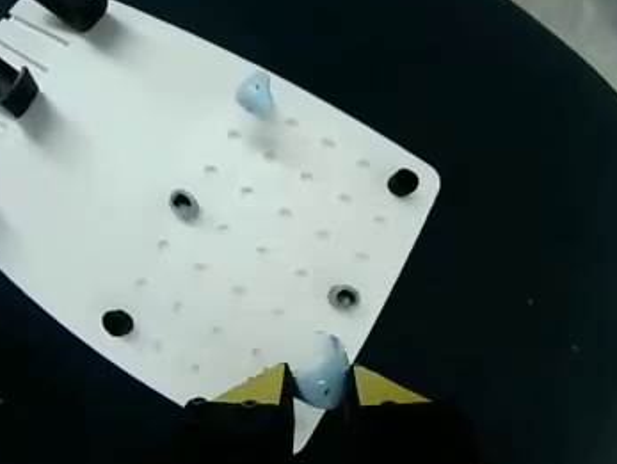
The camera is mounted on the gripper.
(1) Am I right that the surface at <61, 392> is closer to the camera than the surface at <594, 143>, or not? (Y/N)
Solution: Y.
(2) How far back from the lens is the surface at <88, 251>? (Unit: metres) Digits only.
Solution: 0.153
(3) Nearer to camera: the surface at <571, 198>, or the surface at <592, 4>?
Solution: surface at <571, 198>
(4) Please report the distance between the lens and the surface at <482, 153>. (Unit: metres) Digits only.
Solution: 0.196
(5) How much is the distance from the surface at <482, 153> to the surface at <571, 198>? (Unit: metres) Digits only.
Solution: 0.077
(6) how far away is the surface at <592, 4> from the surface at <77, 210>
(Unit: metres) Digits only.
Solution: 2.469
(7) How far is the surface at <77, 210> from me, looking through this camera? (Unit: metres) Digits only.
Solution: 0.155
